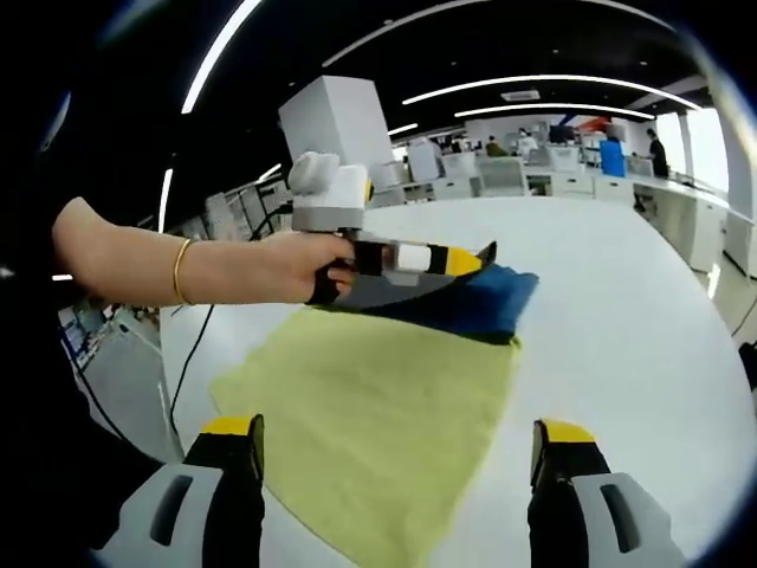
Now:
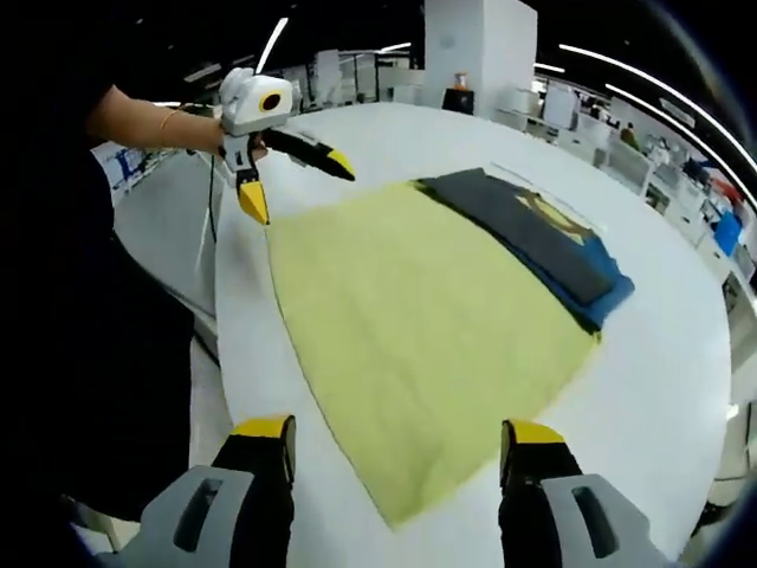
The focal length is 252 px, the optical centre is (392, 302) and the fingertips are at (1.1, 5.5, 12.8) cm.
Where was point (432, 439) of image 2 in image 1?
[399, 504]
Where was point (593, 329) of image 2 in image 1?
[507, 338]
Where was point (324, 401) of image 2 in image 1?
[296, 508]
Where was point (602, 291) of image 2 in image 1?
[504, 301]
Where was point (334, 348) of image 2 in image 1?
[288, 465]
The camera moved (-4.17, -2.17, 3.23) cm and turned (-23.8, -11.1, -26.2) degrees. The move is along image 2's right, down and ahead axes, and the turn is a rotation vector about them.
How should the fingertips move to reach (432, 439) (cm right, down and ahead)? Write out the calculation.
In image 1: (399, 504)
Lens distortion: too large to triangulate
Depth: about 14.4 cm
Right of the camera: about 2.6 cm
Down from the camera: about 8.8 cm
Offset = (right, down, depth) - fingertips = (2.6, 8.8, 14.4) - (1.1, 5.5, 12.8) = (1.5, 3.3, 1.6) cm
Between the fingers? no
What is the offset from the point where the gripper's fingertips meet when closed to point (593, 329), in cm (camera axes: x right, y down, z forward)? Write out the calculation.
In image 1: (507, 338)
Lens distortion: too large to triangulate
Depth: about 19.1 cm
Right of the camera: about 20.0 cm
Down from the camera: about 2.7 cm
Offset = (right, down, depth) - fingertips = (20.0, 2.7, 19.1) - (1.1, 5.5, 12.8) = (18.9, -2.8, 6.3) cm
Between the fingers? no
